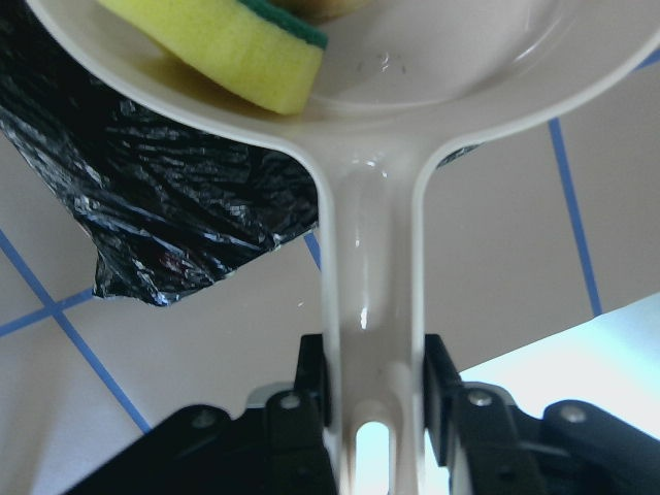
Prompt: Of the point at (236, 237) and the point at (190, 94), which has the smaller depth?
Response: The point at (190, 94)

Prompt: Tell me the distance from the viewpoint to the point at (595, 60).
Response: 15.9 cm

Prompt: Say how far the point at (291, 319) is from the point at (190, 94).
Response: 31.5 cm

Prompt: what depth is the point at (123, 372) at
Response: 46.4 cm

